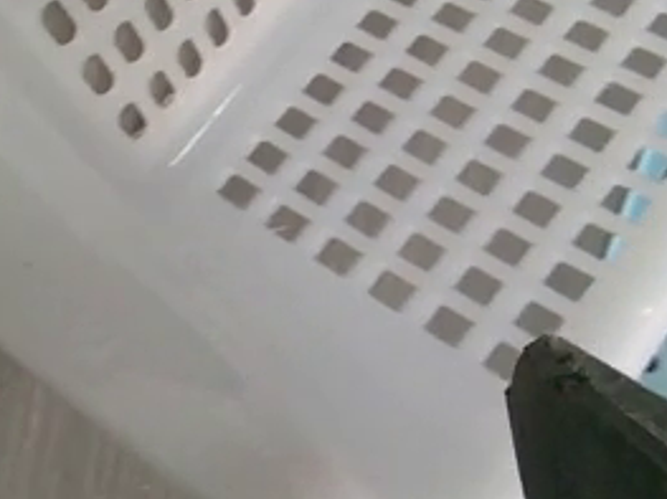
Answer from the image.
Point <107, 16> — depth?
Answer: around 0.222 m
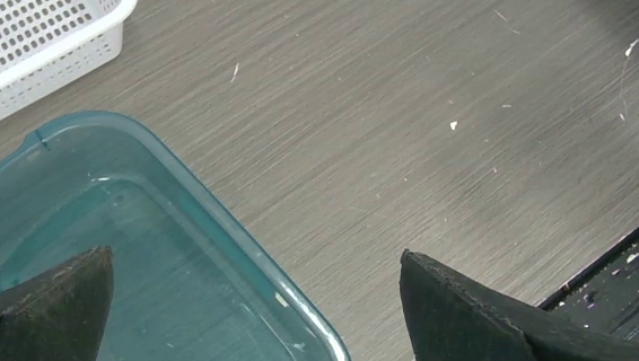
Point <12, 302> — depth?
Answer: around 0.088 m
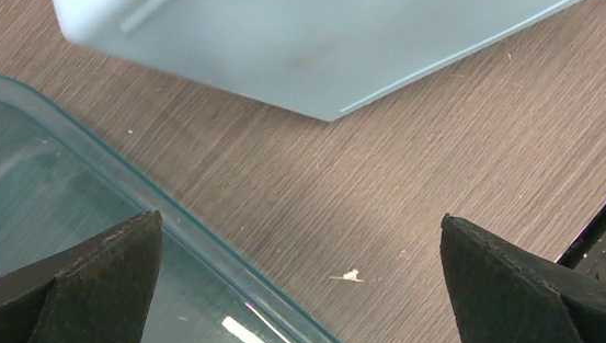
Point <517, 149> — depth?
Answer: around 0.327 m
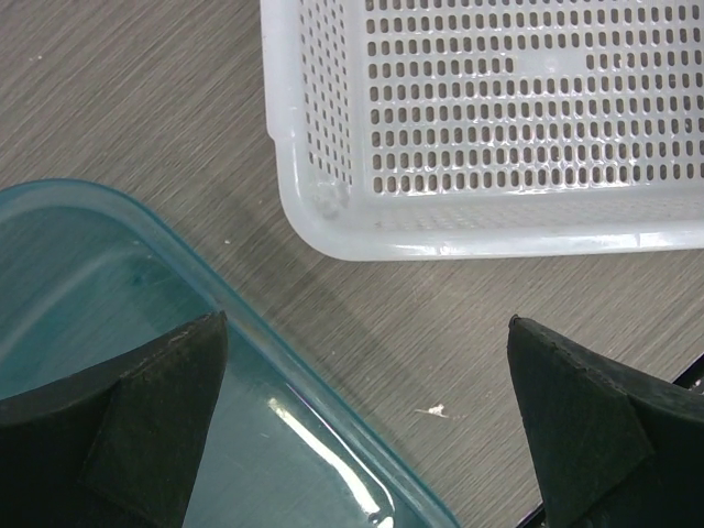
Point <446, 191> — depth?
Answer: around 0.330 m
